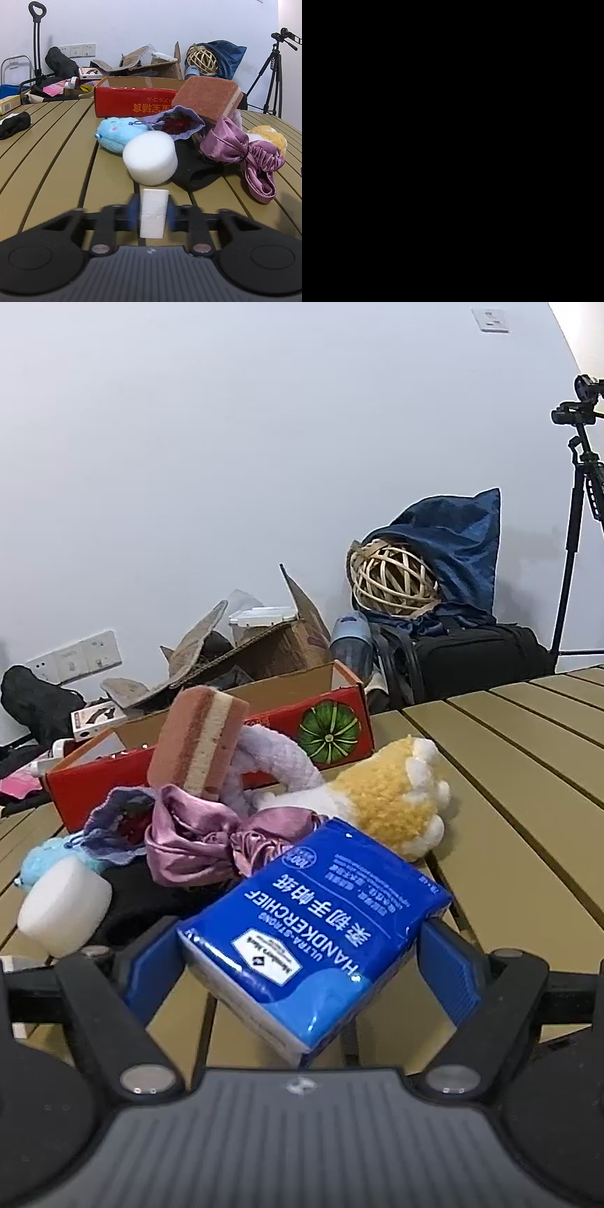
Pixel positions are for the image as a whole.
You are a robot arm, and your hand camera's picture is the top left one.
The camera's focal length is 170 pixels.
Measured across, the foam cylinder at 150,158 comes to 5.7 cm.
The nearer to the camera, of the slatted table at 37,144 and the white block at 153,215, is the white block.
The depth of the sponge at 209,97 is 23.4 cm.
